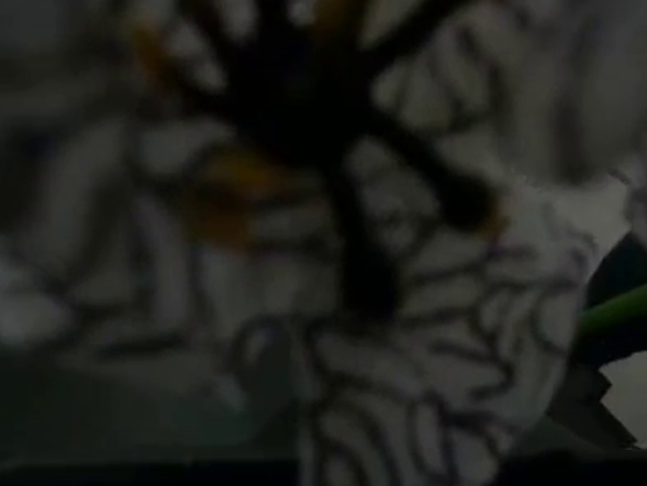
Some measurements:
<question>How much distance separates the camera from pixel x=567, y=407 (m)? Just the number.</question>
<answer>0.410</answer>
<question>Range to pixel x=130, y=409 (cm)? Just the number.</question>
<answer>37.4</answer>
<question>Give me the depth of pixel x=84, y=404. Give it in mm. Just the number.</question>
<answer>373</answer>
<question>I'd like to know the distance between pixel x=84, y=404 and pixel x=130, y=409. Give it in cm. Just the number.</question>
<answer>3.2</answer>
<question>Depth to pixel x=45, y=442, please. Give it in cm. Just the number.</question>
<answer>35.1</answer>
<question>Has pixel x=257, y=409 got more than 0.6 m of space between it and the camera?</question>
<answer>no</answer>
